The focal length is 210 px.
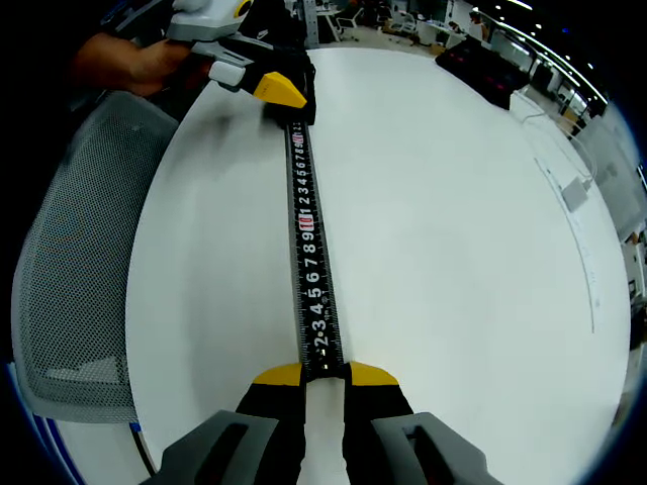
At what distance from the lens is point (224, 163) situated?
192mm

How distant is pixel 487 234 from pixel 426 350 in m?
0.111

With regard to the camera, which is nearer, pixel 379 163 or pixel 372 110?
pixel 379 163

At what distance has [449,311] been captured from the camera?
0.426 feet

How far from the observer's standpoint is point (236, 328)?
0.445 feet

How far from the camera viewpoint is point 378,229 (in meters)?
0.154

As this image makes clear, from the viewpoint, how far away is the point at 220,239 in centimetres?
16.0

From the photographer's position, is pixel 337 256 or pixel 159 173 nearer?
pixel 337 256

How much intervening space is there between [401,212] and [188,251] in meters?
0.181

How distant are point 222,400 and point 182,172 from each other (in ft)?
0.780

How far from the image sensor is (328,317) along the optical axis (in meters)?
0.116

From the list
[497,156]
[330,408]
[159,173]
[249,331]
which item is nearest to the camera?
[330,408]

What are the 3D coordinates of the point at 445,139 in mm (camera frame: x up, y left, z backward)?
(129, -132, -184)

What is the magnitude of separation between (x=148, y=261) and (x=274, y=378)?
0.177 m

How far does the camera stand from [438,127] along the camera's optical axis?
190 mm

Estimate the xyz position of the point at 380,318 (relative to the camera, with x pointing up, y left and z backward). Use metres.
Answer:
(-0.040, -0.035, -0.132)

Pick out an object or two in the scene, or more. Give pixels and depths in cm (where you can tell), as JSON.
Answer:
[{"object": "grey mesh chair", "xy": [71, 263]}, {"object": "blade", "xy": [310, 254], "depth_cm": 13.0}]

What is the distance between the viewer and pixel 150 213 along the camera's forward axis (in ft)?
0.585
